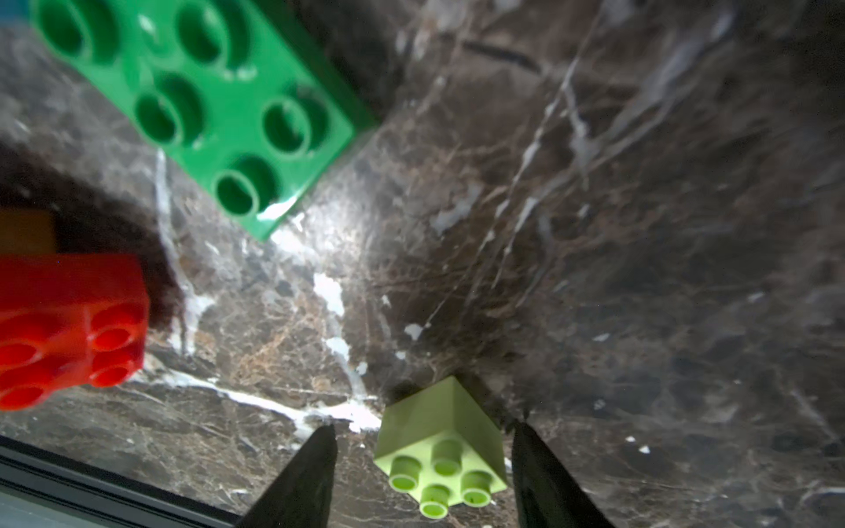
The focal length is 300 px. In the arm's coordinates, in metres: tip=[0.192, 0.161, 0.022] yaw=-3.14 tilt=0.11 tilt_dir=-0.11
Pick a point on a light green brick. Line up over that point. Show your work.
Light green brick: pixel (439, 438)
Going straight down, the gripper lands at: (420, 440)
Error right in the picture ≈ 0.006 m
Error up in the picture ≈ 0.007 m
Picture right, in the arm's axes = (cos(yaw), sin(yaw)) = (cos(-3.14), sin(-3.14)) = (-1.000, -0.002)
Picture up, in the arm's axes = (-sin(yaw), cos(yaw)) = (0.002, -1.000)
Move = error right × picture right + error up × picture up = 0.006 × (-1.000, -0.002) + 0.007 × (0.002, -1.000) = (-0.006, -0.007) m
Target = tip + move = (0.192, 0.161) + (-0.006, -0.007) = (0.186, 0.154) m
Distance to move = √((-0.006)² + (-0.007)²) = 0.009 m
Lined up before moving (within 0.02 m)? 0.009 < 0.02, so yes
